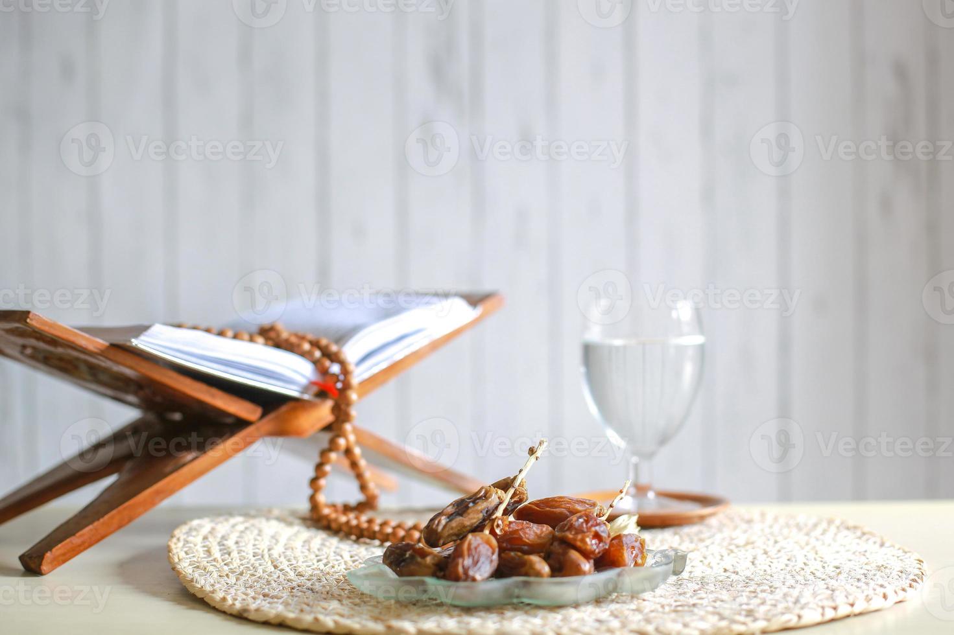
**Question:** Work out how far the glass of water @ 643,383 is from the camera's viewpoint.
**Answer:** 82 centimeters

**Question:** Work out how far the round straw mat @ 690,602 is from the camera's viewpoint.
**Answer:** 64 centimeters

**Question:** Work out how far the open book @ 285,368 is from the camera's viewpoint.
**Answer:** 82 centimeters

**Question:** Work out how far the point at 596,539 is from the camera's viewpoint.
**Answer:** 63 centimeters

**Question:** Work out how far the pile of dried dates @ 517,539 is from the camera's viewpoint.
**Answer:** 64 centimeters

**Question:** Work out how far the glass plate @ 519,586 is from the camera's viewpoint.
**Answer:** 61 centimeters

